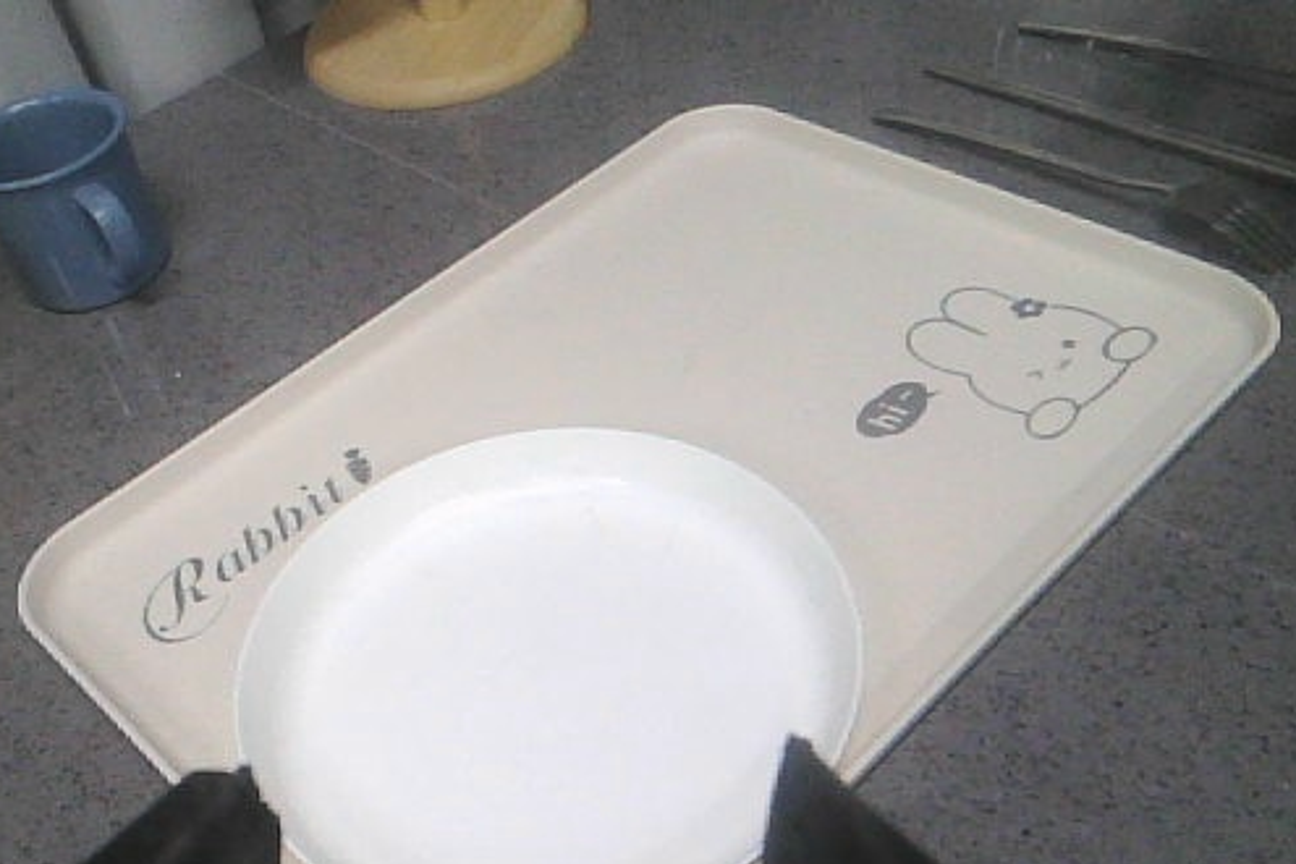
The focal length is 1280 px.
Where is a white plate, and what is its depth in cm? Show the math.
Location: (530, 674)
Endpoints: (239, 683), (860, 683)
Apparent span = 860 - 239 = 621 px
Real span ~ 18.1 cm
Depth = focal length * real span / apparent span = 1280 * 18.1 / 621 = 37.3 cm
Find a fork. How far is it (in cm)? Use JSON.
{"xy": [1205, 208], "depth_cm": 49.4}
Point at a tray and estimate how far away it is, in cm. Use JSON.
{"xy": [954, 365], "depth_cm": 45.7}
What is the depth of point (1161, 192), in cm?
50.6
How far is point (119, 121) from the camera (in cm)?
53.3
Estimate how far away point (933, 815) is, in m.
0.35
